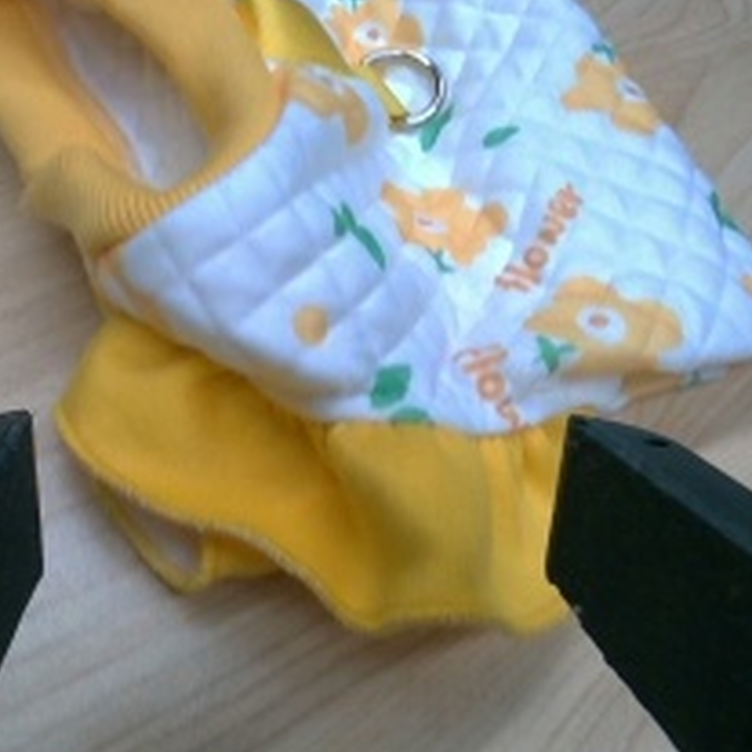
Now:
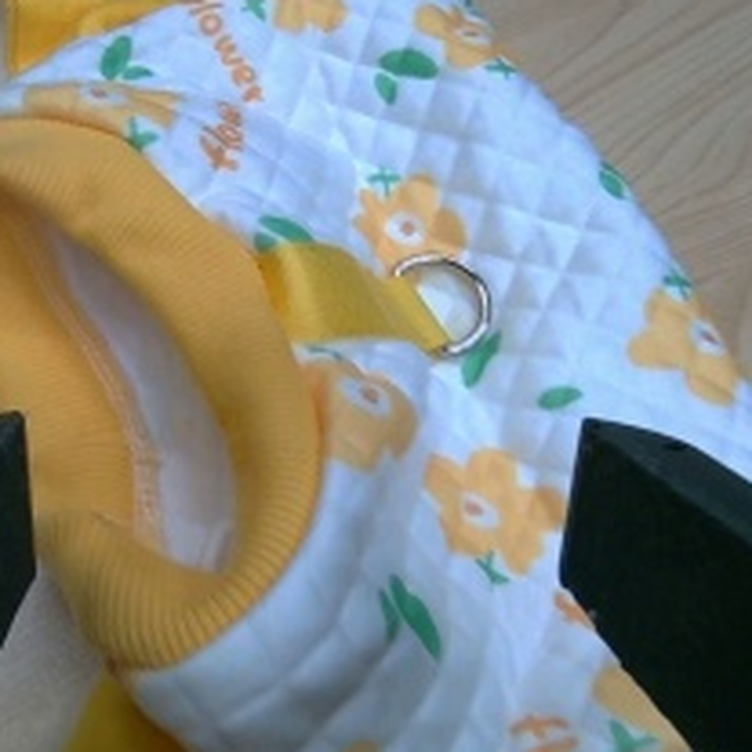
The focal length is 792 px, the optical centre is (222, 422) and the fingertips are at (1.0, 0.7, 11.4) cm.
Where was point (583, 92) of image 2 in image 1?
out of view
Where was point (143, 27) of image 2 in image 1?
out of view
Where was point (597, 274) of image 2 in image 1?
[534, 46]
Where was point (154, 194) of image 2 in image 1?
out of view
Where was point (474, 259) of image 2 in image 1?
[430, 53]
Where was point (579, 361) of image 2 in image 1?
[518, 108]
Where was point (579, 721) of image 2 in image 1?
[510, 341]
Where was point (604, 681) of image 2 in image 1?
[536, 317]
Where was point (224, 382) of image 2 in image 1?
[201, 77]
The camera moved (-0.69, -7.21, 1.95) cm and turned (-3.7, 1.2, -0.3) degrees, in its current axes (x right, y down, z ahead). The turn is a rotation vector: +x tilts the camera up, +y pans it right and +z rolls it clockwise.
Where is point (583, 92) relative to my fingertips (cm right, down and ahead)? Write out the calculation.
In image 1: out of view, so can't triangulate
Depth ~ 23.7 cm
Right of the camera ~ 10.9 cm
Down from the camera ~ -10.0 cm
Offset = (right, down, depth) - fingertips = (10.9, -10.0, 23.7) - (1.0, 0.7, 11.4) = (9.9, -10.7, 12.3) cm
Between the fingers? no
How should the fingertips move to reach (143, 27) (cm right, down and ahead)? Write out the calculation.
In image 1: out of view, so can't triangulate
Depth ~ 18.4 cm
Right of the camera = (x - centre x) * depth / focal length = (143 - 222) * 18.4 / 792 = -1.8 cm
Down from the camera = (y - centre y) * depth / focal length = (27 - 422) * 18.4 / 792 = -9.2 cm
Offset = (right, down, depth) - fingertips = (-1.8, -9.2, 18.4) - (1.0, 0.7, 11.4) = (-2.8, -9.9, 7.0) cm
Between the fingers? no
